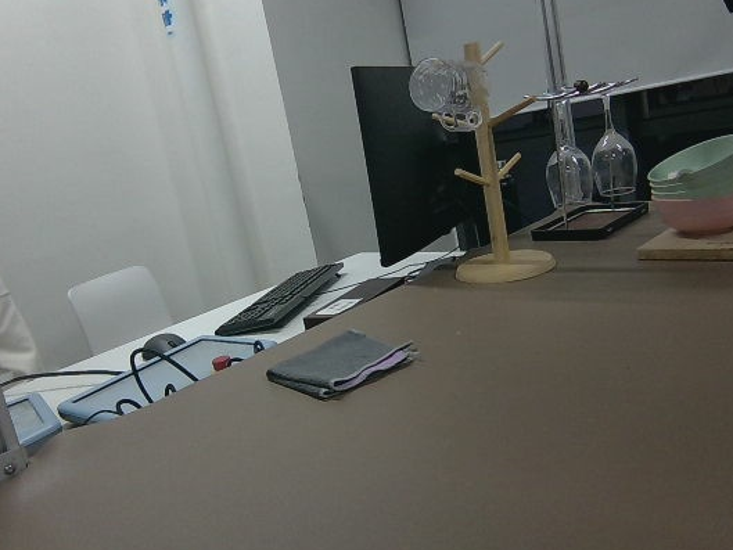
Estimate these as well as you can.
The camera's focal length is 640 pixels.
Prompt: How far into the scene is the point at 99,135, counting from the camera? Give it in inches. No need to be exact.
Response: 99 inches

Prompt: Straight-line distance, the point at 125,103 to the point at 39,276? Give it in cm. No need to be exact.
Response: 77 centimetres

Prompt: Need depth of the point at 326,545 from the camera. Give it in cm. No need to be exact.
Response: 40 centimetres

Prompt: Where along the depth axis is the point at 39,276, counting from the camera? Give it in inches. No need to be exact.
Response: 94 inches

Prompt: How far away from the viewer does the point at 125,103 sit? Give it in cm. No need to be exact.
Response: 259 centimetres

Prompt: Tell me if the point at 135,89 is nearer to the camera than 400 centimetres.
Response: yes

